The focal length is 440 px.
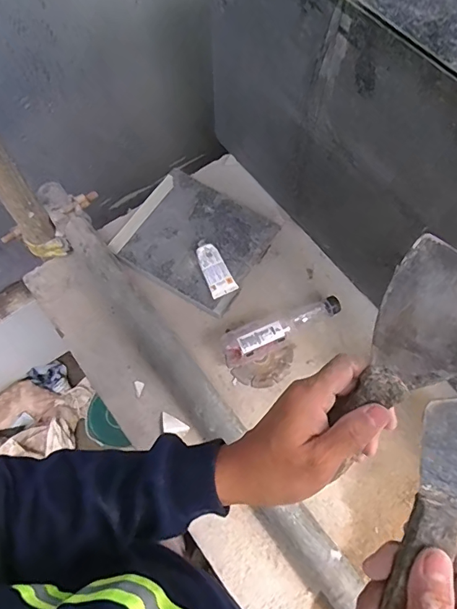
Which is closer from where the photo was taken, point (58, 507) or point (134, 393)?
point (58, 507)

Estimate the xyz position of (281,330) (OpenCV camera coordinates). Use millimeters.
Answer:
(82, 41, 683)

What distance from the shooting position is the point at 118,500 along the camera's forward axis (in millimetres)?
325

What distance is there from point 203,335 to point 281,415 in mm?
428

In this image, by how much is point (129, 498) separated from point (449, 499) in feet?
0.701

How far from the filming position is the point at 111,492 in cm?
32.6

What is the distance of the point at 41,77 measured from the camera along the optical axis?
821 millimetres

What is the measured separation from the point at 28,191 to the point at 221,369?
1.302 ft

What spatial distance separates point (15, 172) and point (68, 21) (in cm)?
36.3

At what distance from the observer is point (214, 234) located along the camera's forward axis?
791mm

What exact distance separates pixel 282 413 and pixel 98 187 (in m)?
0.892

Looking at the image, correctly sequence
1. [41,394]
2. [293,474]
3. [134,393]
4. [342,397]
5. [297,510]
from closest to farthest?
[293,474] → [342,397] → [297,510] → [134,393] → [41,394]

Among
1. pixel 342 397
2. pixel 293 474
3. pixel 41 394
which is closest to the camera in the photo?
pixel 293 474

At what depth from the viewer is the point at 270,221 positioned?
808 mm

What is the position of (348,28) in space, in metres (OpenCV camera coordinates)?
(0.129, -0.297, 0.476)

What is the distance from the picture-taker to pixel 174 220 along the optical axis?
80.3 cm

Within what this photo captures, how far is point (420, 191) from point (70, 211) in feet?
1.832

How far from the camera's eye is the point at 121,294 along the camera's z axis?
2.337 feet

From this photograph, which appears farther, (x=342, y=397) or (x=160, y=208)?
(x=160, y=208)

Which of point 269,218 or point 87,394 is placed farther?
point 87,394

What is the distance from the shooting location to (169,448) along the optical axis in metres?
0.337

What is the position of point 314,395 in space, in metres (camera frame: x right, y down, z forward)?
(0.059, 0.063, 0.306)

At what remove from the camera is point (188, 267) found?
0.766 meters
